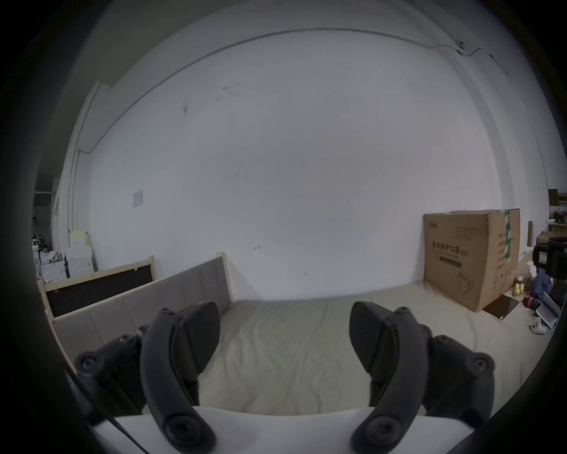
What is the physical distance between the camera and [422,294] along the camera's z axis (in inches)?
30.27

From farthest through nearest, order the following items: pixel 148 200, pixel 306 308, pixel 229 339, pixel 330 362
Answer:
pixel 148 200 → pixel 306 308 → pixel 229 339 → pixel 330 362

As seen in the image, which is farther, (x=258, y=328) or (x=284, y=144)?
(x=284, y=144)

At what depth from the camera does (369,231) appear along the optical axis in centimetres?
103.9

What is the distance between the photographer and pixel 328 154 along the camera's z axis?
1.057 meters

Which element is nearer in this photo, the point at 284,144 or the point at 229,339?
the point at 229,339

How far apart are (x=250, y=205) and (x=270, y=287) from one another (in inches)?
24.05

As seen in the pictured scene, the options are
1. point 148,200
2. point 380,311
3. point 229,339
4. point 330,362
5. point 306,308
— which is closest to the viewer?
point 380,311

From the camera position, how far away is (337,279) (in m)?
1.087

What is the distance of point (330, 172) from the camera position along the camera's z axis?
1063mm

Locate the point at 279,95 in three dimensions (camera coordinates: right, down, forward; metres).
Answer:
(-0.034, -1.066, 1.084)

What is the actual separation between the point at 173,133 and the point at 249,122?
838mm

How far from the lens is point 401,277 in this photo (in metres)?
1.002

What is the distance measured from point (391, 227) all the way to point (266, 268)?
93.5cm

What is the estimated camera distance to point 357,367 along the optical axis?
42.9 cm

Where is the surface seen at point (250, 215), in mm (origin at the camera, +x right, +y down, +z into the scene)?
(-237, -83, 1173)

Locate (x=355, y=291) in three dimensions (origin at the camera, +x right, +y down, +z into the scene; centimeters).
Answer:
(51.2, 45.2, 106.6)

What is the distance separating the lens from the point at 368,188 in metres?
1.023

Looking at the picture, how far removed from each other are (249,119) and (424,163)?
4.636 feet

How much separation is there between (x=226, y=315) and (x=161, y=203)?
3.836 feet

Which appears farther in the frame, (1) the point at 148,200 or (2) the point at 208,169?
(1) the point at 148,200

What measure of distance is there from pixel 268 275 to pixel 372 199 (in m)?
0.906

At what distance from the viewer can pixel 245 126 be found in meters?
1.144
